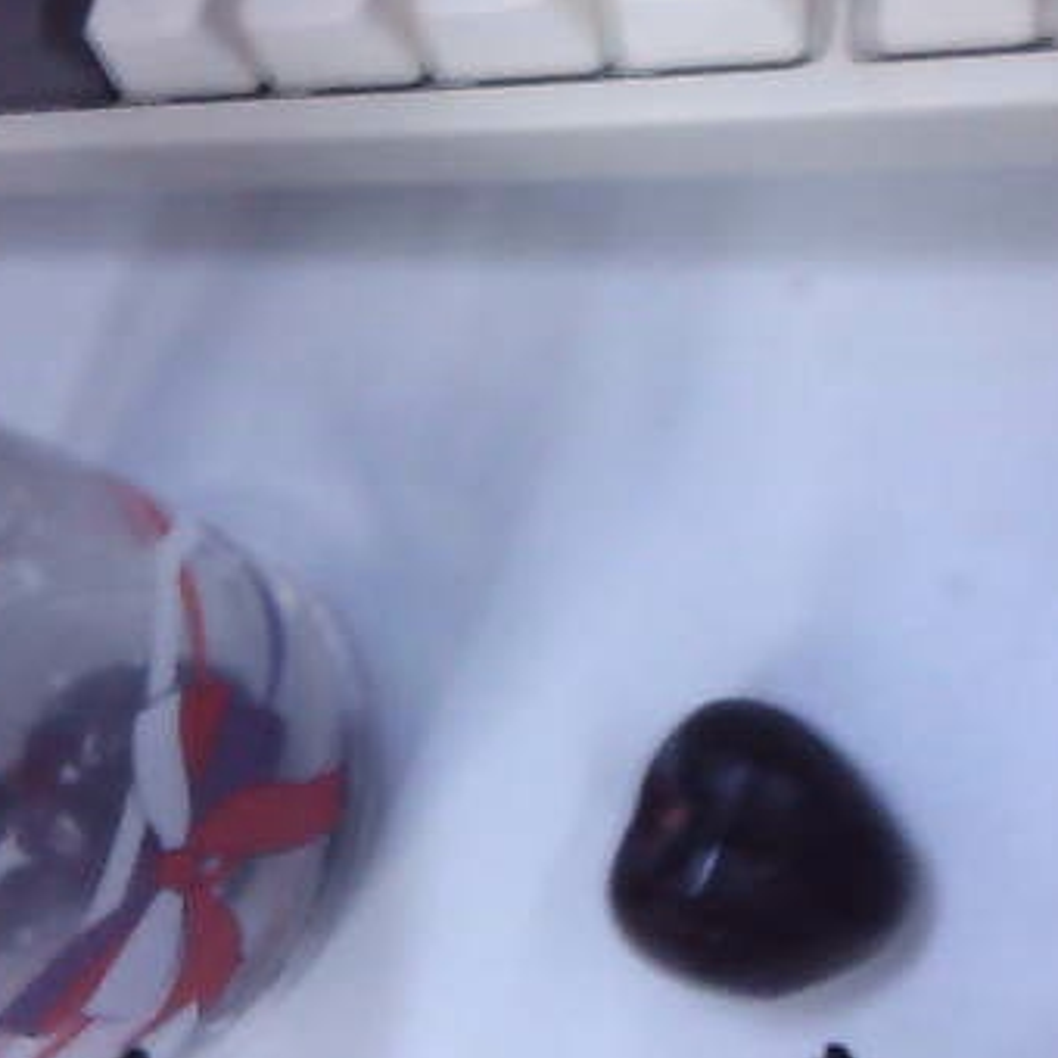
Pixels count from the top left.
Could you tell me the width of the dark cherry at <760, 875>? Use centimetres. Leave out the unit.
3
